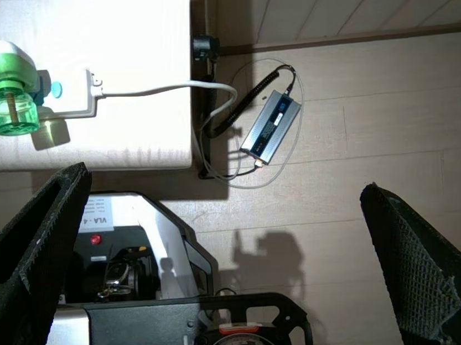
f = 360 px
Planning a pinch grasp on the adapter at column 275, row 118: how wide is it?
The adapter at column 275, row 118 measures 4 inches across.
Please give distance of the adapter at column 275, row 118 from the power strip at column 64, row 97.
A string stretched from the adapter at column 275, row 118 to the power strip at column 64, row 97 would measure 32 inches.
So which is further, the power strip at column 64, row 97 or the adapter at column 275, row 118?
Looking at the power strip at column 64, row 97 and the adapter at column 275, row 118, the one further back is the adapter.
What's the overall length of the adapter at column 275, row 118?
The physical length of the adapter at column 275, row 118 comes to roughly 8 inches.
